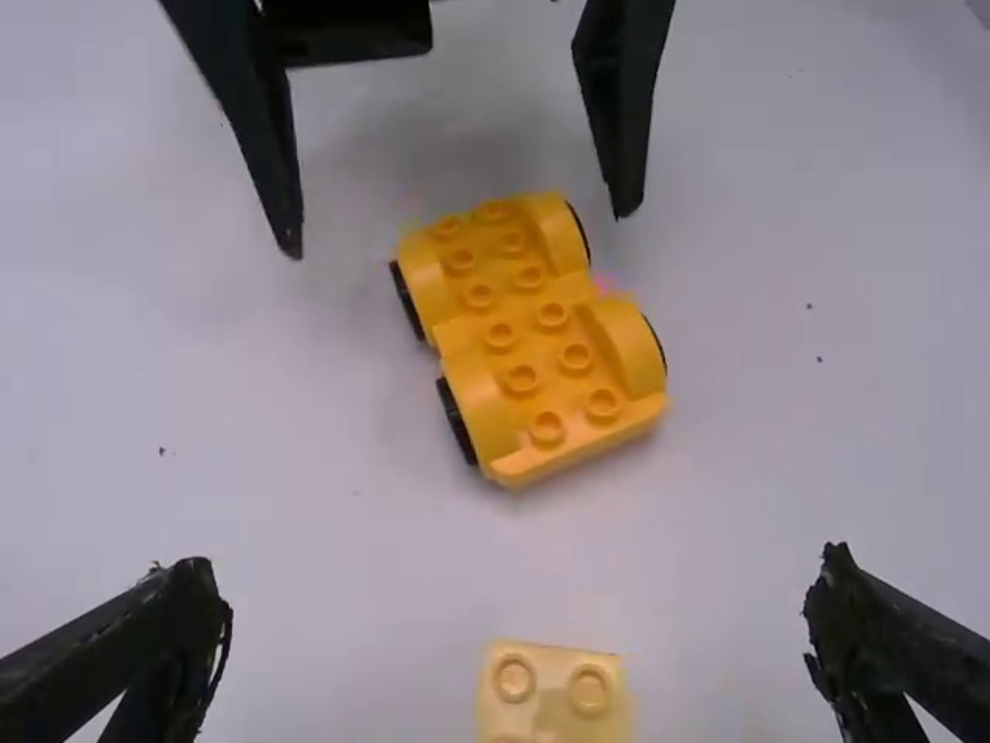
Q1. How far does the yellow block @ column 542, row 692 sit from the gripper fingertips? No need to be exact. Write numbers in words.
A1. Five centimetres.

